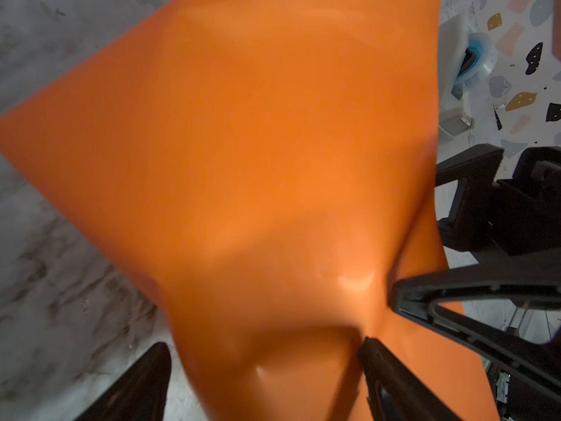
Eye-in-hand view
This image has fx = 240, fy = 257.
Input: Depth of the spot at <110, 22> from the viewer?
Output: It's about 11.9 cm away.
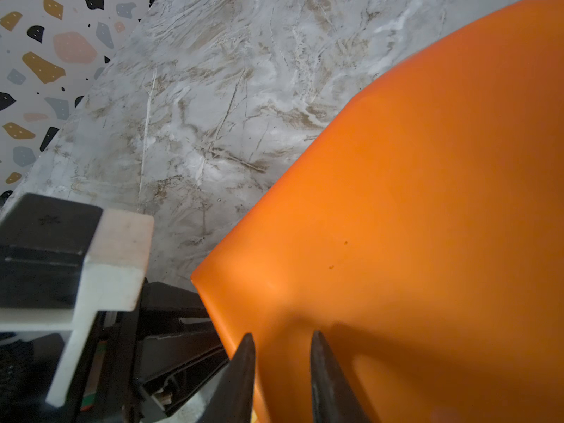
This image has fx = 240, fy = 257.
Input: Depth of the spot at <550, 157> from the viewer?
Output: It's about 8.0 cm away.
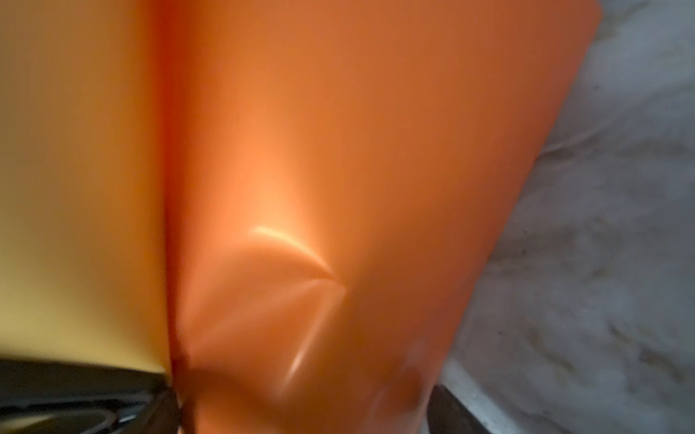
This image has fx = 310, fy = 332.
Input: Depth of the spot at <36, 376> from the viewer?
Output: It's about 6.3 cm away.
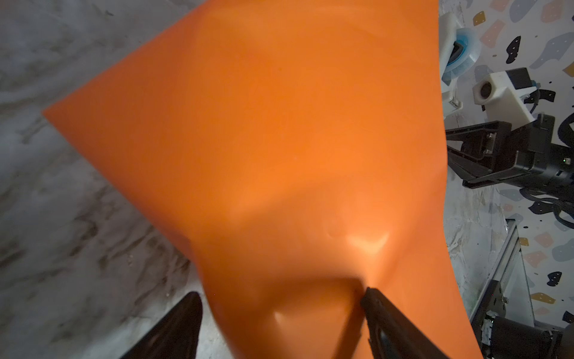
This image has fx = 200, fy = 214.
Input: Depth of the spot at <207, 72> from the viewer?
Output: It's about 7.2 cm away.
